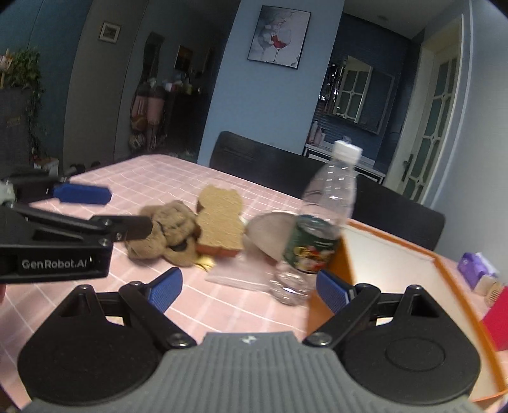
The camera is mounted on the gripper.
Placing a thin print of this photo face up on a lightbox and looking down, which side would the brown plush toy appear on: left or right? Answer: Left
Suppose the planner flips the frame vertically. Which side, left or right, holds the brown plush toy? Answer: Left
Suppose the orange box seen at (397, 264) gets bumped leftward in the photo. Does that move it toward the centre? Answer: Yes
